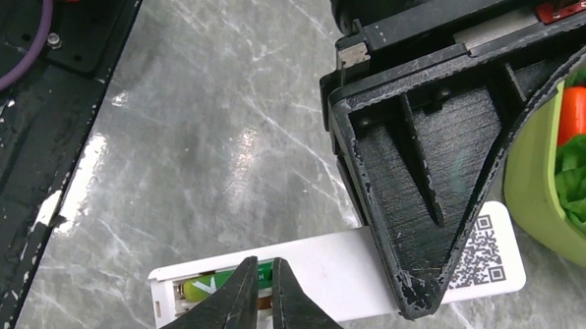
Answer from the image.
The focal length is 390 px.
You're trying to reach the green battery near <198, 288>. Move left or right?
Left, no doubt.

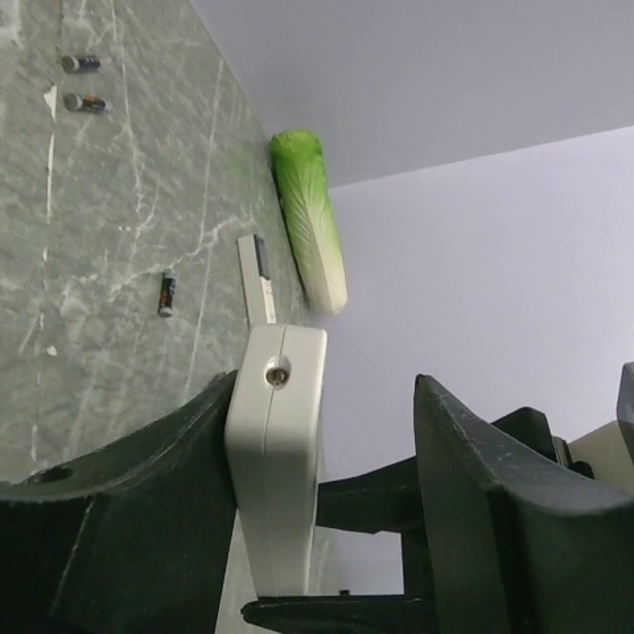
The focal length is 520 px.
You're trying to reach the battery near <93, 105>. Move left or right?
Left, no doubt.

